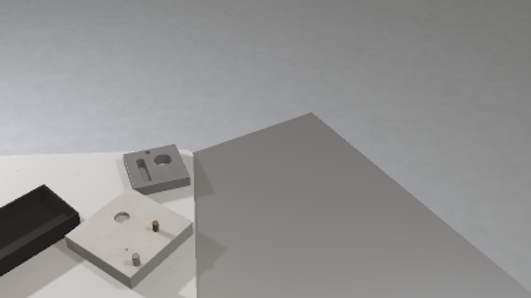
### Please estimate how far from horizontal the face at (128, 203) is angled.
0 deg

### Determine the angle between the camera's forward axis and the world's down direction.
52 deg

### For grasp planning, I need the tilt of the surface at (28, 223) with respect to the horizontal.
0 deg

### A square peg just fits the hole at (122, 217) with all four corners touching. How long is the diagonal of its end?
2.7 cm

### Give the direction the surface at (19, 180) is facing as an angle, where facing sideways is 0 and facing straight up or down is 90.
90 deg

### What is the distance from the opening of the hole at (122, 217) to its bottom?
0.8 cm

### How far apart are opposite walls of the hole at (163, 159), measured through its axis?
3.5 cm

